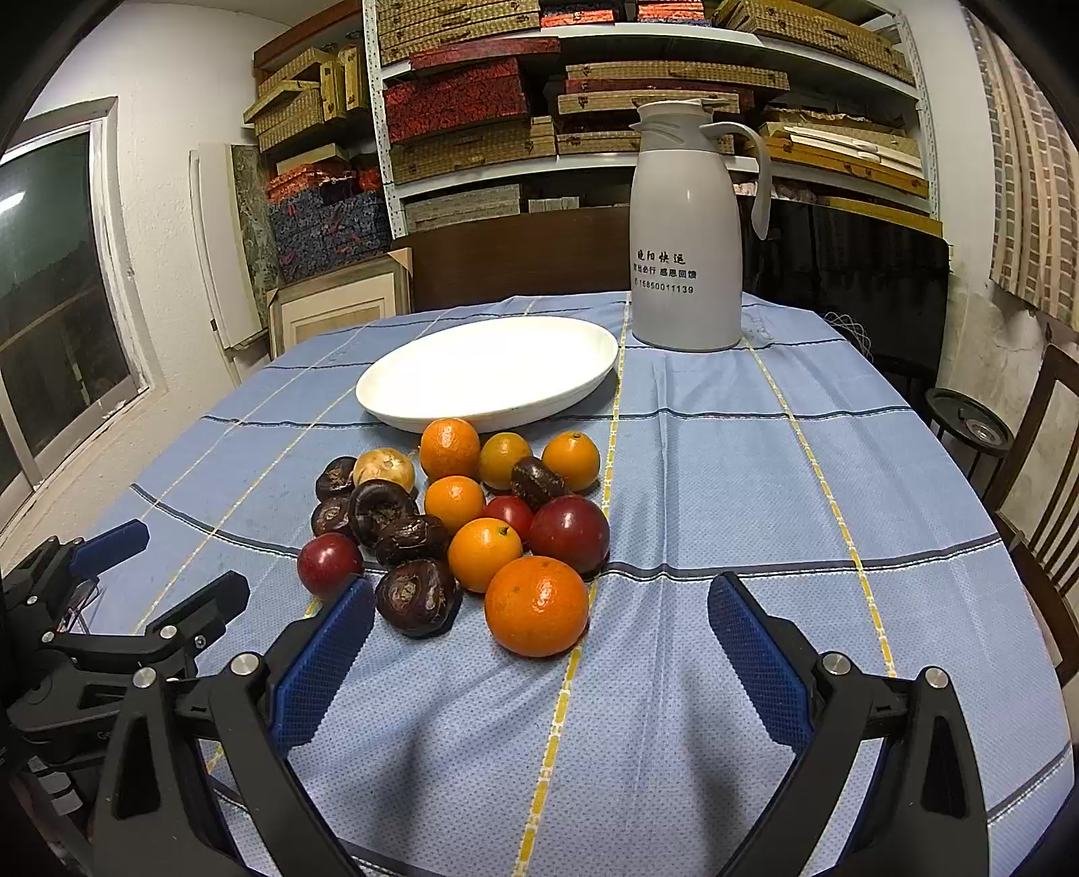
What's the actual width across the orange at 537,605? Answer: It's about 4.4cm across.
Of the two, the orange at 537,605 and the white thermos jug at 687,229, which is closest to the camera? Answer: The orange is nearer.
